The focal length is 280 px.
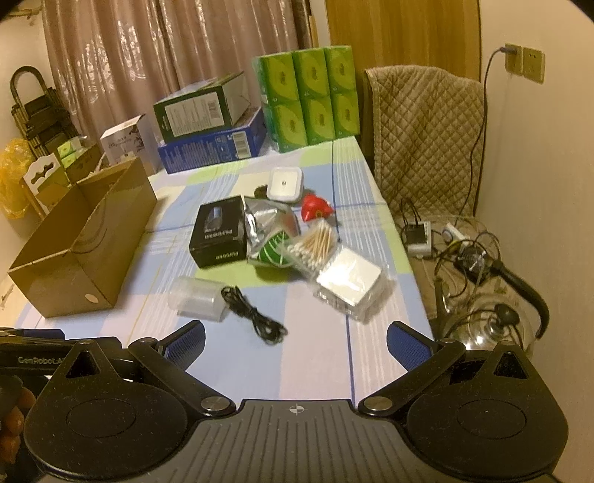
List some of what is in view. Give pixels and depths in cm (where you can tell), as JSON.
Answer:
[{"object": "black cable", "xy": [256, 316]}, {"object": "checked tablecloth", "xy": [316, 357], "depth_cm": 28.7}, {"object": "cardboard box", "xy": [82, 245], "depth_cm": 31.9}, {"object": "translucent case", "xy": [199, 299], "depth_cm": 34.0}]

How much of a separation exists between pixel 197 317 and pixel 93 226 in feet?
0.76

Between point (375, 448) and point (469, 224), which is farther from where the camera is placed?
point (469, 224)

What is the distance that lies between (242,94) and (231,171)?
0.948 ft

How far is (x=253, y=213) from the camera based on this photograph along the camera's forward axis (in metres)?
0.44

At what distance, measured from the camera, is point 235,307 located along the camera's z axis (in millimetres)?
336

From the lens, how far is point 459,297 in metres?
0.66

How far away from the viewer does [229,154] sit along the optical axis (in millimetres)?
692

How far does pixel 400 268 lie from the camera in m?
0.36

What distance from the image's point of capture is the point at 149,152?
2.330 ft

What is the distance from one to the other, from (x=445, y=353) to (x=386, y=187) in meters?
0.85

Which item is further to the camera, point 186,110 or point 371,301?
point 186,110

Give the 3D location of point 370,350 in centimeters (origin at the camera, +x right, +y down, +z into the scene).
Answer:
(7.9, 10.1, 28.1)

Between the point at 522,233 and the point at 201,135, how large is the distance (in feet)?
3.14

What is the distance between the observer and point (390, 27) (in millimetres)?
566

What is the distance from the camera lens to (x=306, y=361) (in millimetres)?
285

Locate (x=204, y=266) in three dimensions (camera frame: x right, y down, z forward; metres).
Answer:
(-0.144, 0.015, 0.418)

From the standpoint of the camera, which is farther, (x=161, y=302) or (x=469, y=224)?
(x=469, y=224)
